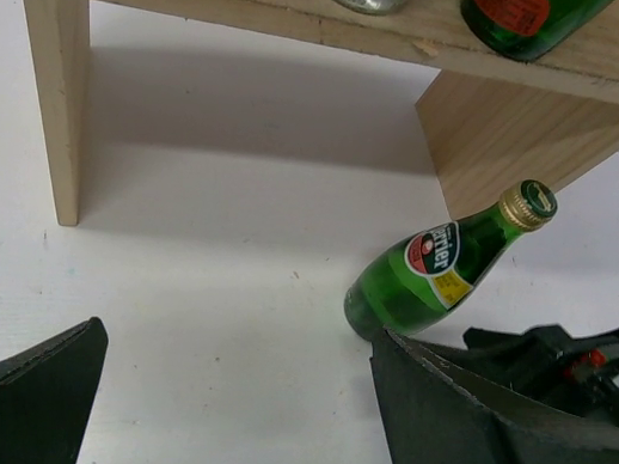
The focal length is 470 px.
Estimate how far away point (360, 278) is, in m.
0.39
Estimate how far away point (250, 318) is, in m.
0.38
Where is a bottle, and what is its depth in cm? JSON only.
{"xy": [430, 270], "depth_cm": 31.2}
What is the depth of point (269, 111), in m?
0.48
